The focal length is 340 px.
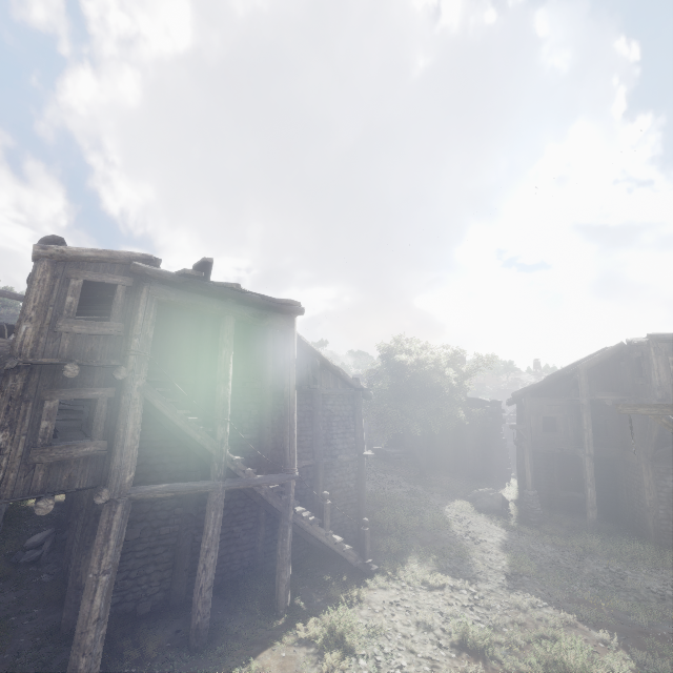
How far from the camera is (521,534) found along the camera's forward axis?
16094mm

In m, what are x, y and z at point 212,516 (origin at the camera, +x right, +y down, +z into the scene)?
(-3.28, 4.79, 8.93)

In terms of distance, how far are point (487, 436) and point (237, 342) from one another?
1076 inches

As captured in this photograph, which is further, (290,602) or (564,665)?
(290,602)

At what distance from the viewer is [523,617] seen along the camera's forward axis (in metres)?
9.98

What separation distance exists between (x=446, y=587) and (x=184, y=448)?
10.0m

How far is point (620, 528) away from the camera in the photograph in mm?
17641

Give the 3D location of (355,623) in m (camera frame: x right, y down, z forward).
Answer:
(0.53, 7.74, 9.09)

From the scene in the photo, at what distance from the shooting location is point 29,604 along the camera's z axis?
9250mm

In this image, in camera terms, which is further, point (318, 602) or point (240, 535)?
point (240, 535)

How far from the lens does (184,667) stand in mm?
7746

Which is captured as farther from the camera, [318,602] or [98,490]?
[318,602]

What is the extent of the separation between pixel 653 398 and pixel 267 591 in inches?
693

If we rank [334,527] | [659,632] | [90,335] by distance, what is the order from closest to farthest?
[90,335] < [659,632] < [334,527]

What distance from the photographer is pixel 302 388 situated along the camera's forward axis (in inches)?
524

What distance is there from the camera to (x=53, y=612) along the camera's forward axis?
905 centimetres

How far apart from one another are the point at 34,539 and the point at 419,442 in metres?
28.3

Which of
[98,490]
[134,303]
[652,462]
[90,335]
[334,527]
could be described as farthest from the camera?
[652,462]

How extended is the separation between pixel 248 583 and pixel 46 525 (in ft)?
28.2

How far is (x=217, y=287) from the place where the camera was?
983 cm

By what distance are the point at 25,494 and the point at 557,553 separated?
60.7 ft

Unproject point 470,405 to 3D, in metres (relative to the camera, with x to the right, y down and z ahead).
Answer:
(11.75, 6.04, 29.48)

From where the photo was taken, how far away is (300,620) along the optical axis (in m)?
9.47
